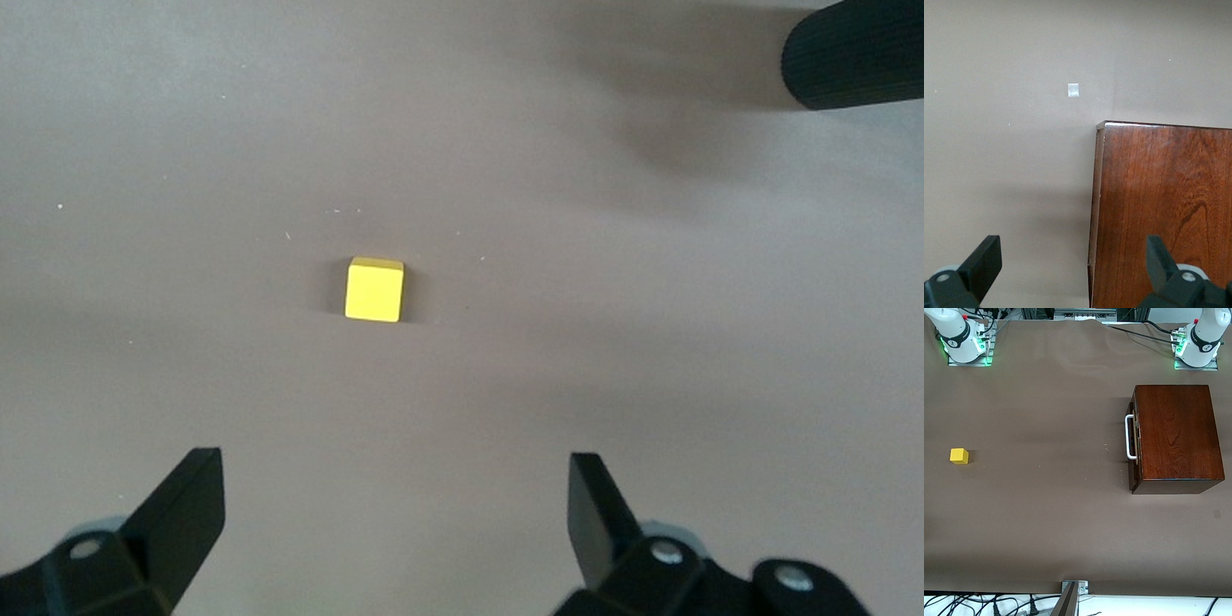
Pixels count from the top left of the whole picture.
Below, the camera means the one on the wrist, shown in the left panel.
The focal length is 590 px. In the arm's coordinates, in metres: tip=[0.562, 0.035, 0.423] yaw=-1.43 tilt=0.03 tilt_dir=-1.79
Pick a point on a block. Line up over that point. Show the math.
Block: at (375, 292)
Where the gripper would land: (411, 257)
Gap right in the picture: about -0.032 m
Gap up in the picture: about -0.022 m
Picture right, in the arm's axes = (cos(yaw), sin(yaw)) = (cos(-1.43), sin(-1.43)) = (0.140, -0.990)
Picture up, in the arm's axes = (-sin(yaw), cos(yaw)) = (0.990, 0.140)
Move = gap right * picture right + gap up * picture up = -0.032 * (0.140, -0.990) + (-0.022) * (0.990, 0.140) = (-0.026, 0.029) m
Goal = tip + move = (0.562, 0.035) + (-0.026, 0.029) = (0.536, 0.064) m
Length of the move = sqrt((-0.026)^2 + 0.029^2) = 0.039 m
Lined up already (within 0.02 m)? 0.039 >= 0.02, so no
